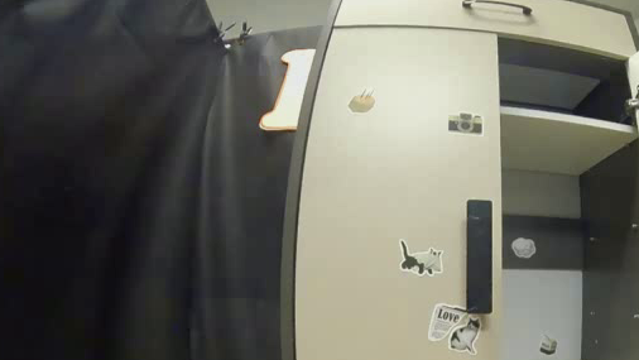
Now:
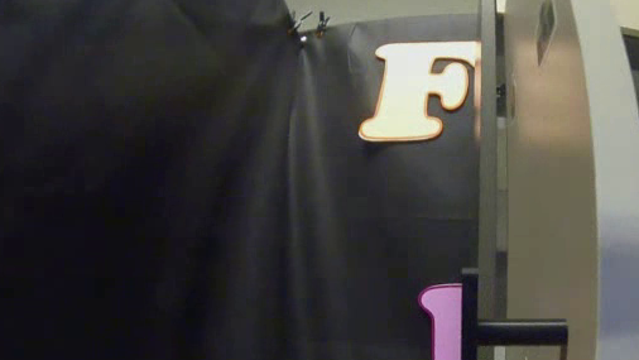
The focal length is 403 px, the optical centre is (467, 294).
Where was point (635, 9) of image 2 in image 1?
[449, 11]
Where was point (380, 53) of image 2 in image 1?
[285, 58]
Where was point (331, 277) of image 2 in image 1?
[231, 242]
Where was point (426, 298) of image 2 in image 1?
hidden
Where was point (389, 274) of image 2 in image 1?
[275, 239]
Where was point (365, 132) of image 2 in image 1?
[264, 123]
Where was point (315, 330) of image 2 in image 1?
[216, 286]
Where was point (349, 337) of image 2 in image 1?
[242, 292]
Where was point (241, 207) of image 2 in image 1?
[163, 183]
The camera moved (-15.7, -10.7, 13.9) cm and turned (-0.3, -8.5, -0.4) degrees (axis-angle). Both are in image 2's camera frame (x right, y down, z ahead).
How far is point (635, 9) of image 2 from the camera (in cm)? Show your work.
Match in image 1: (449, 11)
Lens distortion: too large to triangulate
Depth by eye ≈ 33.0 cm
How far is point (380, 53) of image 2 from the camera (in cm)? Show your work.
Match in image 1: (285, 58)
Lens distortion: too large to triangulate
Depth by eye ≈ 73.4 cm
